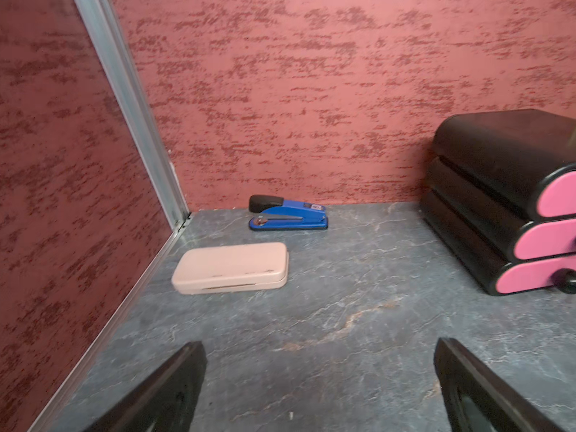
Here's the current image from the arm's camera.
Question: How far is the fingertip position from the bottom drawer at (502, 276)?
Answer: 31.6 centimetres

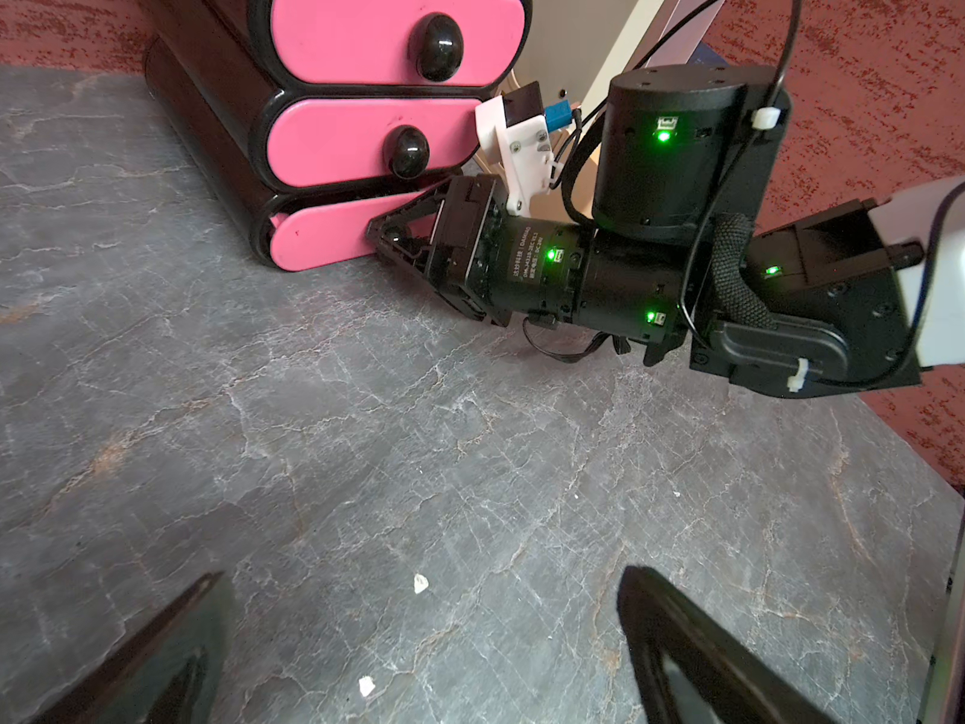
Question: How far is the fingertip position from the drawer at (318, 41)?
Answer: 22.8 centimetres

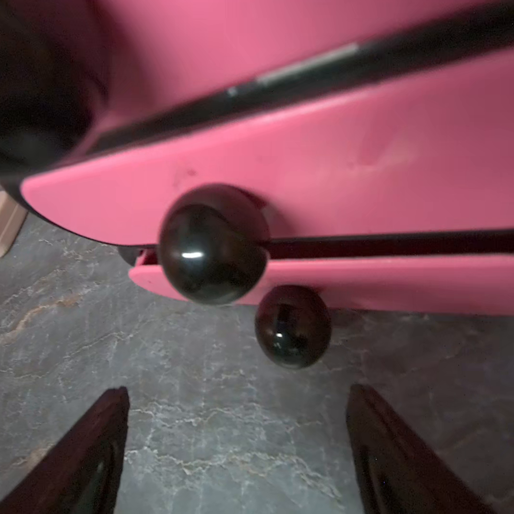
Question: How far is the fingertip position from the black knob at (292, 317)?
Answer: 3.7 centimetres

